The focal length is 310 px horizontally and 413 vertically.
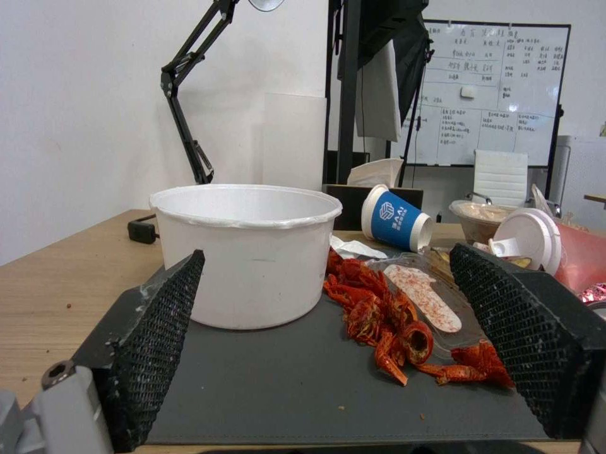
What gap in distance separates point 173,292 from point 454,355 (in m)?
0.255

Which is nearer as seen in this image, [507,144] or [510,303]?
[510,303]

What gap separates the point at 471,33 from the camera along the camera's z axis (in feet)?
7.796

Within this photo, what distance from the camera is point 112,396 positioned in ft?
0.248

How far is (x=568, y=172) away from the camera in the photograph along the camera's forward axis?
8.775 feet

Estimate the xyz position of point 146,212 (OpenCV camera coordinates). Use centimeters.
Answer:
(-41.2, -3.9, 81.5)

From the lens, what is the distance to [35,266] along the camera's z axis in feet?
1.543

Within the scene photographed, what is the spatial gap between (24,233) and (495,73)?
300.7 cm

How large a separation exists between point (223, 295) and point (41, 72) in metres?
0.762

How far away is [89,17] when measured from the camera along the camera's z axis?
27.28 inches

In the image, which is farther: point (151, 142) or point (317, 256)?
point (151, 142)

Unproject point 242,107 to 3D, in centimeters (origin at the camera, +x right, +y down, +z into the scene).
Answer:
(-14.4, -23.0, 75.7)

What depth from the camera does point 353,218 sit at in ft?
2.375

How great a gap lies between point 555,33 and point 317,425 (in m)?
3.195

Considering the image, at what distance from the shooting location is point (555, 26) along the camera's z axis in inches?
93.47

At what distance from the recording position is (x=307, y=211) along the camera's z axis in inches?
17.81

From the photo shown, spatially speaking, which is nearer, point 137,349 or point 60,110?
point 137,349

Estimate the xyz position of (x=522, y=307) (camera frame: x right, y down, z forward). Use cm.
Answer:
(6.7, 1.7, 9.1)

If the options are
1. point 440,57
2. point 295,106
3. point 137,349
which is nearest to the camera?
point 137,349

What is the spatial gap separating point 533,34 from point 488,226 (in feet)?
8.797

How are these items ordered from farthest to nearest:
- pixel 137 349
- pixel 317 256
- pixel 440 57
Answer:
pixel 440 57 → pixel 317 256 → pixel 137 349

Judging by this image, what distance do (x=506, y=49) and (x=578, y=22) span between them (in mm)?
596

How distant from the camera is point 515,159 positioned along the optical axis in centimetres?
253.0
